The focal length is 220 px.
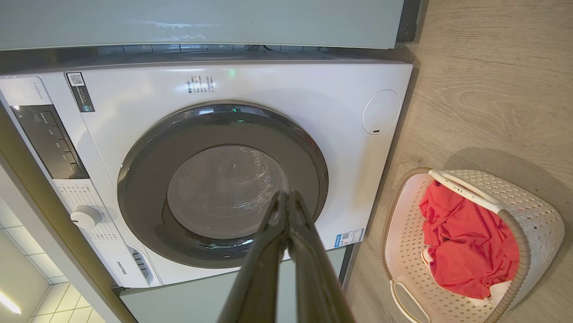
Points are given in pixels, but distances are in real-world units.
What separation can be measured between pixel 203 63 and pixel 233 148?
187 millimetres

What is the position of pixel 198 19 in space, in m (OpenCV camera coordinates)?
(-0.153, -0.250, 0.388)

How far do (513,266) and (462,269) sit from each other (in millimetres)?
86

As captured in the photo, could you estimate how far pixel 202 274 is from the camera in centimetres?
67.0

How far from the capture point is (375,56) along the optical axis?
536 mm

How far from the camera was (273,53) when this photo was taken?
0.480 m

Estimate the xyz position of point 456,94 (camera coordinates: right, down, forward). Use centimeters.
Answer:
(36.3, -13.8, 45.6)

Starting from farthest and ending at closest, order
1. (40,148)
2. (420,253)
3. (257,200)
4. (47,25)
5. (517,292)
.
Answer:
(257,200)
(420,253)
(40,148)
(47,25)
(517,292)

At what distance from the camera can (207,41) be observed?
1.331 ft

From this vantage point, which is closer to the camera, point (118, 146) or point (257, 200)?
point (118, 146)

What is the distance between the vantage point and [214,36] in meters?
0.405

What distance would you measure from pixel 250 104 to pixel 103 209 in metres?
0.410

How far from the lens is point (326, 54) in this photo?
1.681 feet

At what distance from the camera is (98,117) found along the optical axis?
40.6 centimetres

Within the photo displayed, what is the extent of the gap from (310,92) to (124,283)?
728 millimetres

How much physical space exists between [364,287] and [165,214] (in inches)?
31.64

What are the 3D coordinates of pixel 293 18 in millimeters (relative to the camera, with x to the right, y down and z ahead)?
(18, -273, 423)

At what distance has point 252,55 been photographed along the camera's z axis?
46.6 cm

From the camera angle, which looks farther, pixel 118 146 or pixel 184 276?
pixel 184 276

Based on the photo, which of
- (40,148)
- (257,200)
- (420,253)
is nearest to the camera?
(40,148)

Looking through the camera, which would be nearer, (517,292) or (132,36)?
(517,292)

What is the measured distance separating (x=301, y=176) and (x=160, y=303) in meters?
0.623

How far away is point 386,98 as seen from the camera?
544 millimetres
